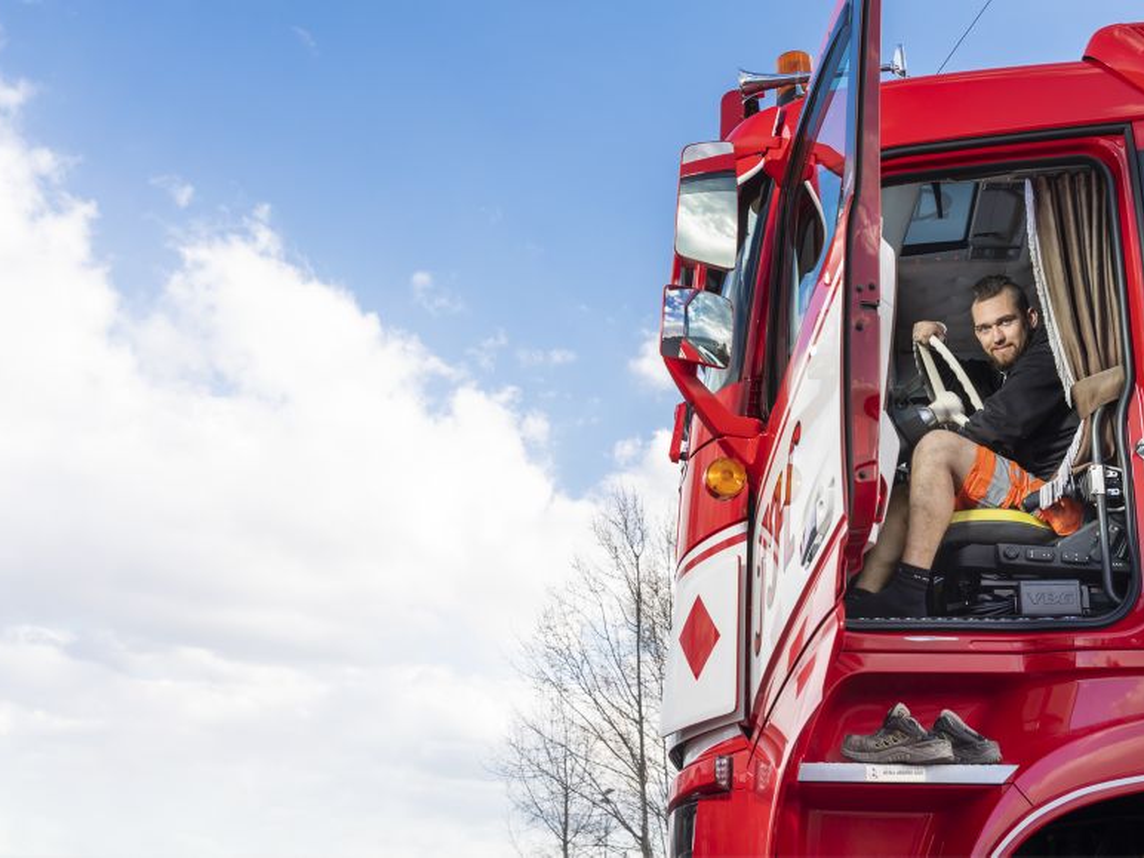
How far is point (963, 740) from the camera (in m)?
2.77
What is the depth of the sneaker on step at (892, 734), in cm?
276.6
